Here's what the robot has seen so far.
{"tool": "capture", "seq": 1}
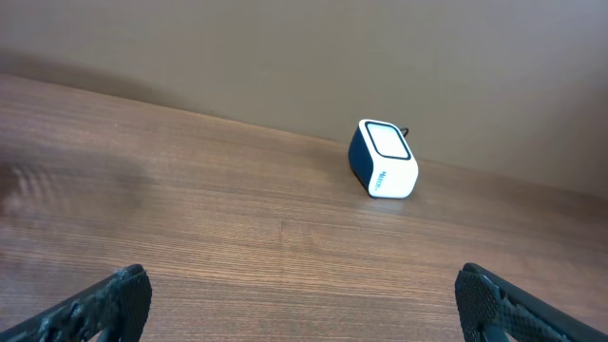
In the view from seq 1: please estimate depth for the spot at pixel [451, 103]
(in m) Seen from the camera, the spot at pixel [451, 103] lies at a depth of 0.635 m.
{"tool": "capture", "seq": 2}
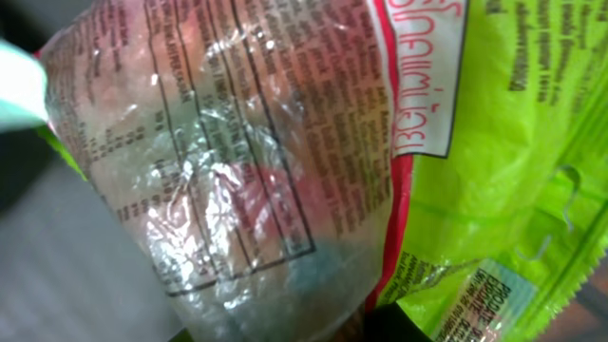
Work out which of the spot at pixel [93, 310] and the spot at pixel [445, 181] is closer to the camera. Looking at the spot at pixel [93, 310] and the spot at pixel [445, 181], the camera sits closer to the spot at pixel [445, 181].
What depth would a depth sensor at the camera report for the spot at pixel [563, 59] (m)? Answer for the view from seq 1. The spot at pixel [563, 59] lies at roughly 0.604 m from the camera.
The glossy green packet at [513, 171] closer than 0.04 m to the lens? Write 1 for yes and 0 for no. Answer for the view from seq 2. 0
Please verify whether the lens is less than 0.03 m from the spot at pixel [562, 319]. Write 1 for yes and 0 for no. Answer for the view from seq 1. 0
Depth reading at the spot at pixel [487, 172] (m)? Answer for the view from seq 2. Seen from the camera, the spot at pixel [487, 172] lies at a depth of 0.074 m.
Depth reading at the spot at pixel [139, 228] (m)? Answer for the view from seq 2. In camera coordinates, the spot at pixel [139, 228] has a depth of 0.062 m.
